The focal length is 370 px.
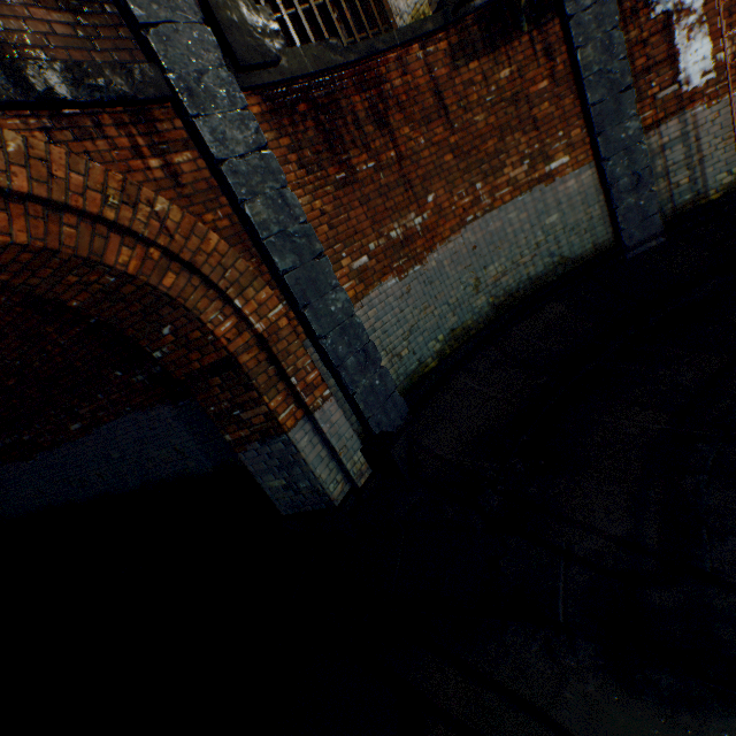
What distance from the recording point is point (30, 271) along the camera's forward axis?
2760 millimetres

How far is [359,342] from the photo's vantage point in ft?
14.6

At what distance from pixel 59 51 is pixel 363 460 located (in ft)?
14.8

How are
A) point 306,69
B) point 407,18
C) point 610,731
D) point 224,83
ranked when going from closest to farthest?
point 610,731 < point 224,83 < point 306,69 < point 407,18

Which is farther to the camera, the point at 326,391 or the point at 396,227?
the point at 396,227

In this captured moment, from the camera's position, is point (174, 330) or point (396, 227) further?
point (396, 227)

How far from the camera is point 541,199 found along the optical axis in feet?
19.4

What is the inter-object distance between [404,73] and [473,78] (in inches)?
42.3

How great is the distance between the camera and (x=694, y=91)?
5.53 metres

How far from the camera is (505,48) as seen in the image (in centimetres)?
523

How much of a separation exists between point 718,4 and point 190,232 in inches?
250

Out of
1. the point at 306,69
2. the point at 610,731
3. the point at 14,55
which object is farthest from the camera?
the point at 306,69

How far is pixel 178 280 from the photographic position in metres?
3.23

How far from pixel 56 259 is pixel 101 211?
0.48 meters

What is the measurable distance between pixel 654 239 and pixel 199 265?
7.01m

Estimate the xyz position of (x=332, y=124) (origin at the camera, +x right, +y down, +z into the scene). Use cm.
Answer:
(-43, -298, 451)

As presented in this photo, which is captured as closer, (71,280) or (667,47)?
(71,280)

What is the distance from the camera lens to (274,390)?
384cm

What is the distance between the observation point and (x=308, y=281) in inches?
159

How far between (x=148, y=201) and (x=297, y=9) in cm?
634

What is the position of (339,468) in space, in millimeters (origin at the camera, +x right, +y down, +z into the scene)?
(-332, 1186, 4336)

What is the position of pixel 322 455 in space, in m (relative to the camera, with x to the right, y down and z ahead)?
(-0.52, 1.00, 4.19)

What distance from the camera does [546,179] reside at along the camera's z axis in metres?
5.84
